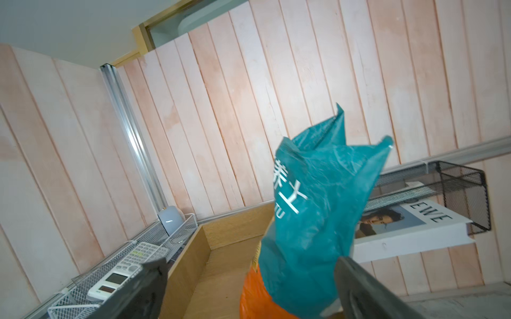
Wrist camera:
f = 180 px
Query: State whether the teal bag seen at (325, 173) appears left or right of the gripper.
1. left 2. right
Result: 2
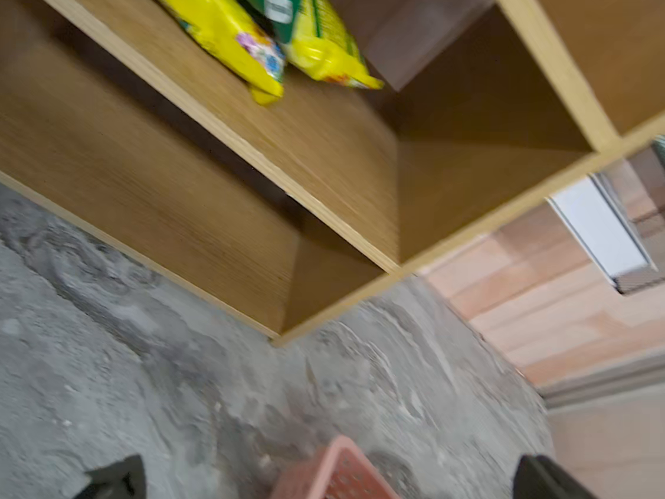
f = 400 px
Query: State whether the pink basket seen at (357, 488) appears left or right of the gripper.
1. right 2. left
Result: 1
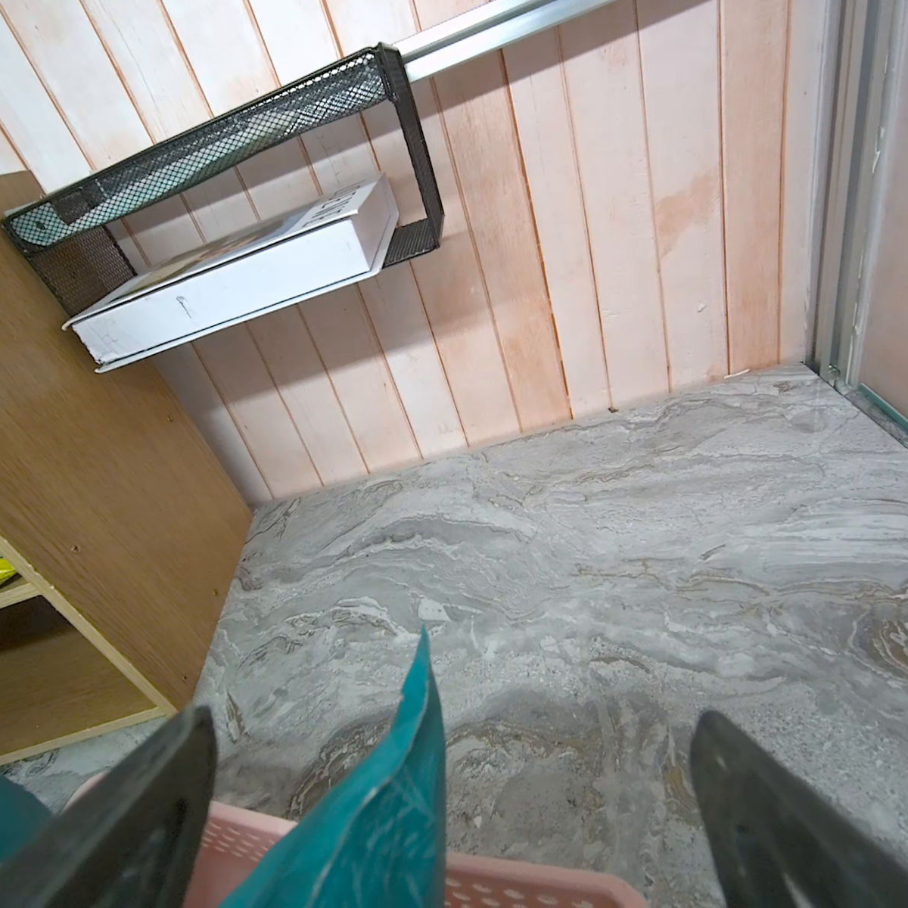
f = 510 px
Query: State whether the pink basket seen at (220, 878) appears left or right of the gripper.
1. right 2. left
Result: 2
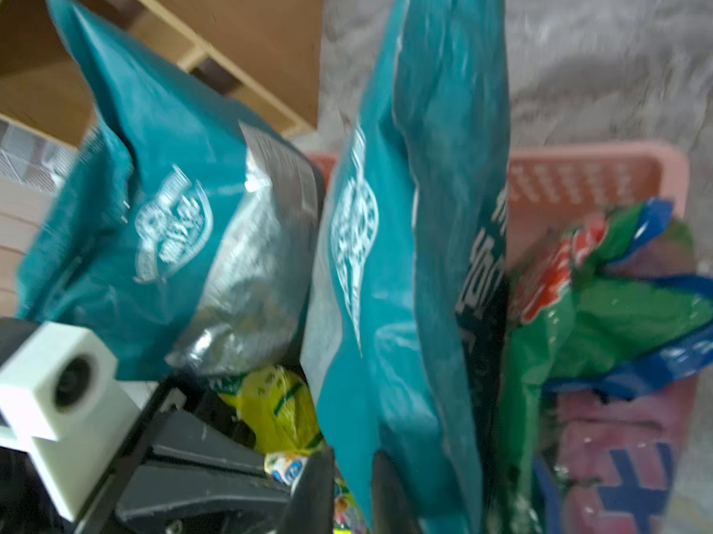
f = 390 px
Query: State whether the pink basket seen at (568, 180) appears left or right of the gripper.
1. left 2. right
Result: 2
